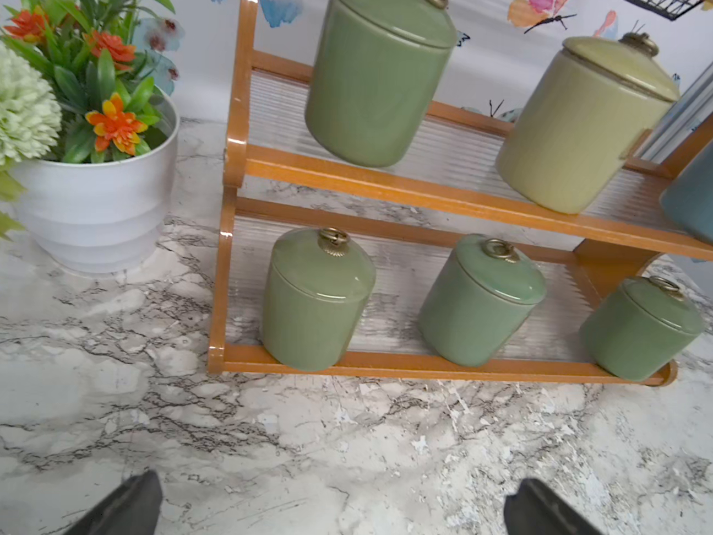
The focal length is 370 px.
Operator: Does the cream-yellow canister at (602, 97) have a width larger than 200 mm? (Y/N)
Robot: N.
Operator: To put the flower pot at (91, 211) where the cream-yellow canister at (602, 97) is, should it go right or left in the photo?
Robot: Right.
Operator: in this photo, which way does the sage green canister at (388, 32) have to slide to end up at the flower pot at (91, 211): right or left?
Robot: Left.
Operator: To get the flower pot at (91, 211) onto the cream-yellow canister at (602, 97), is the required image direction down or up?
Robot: Up.
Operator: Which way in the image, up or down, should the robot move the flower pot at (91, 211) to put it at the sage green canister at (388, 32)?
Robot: Up.
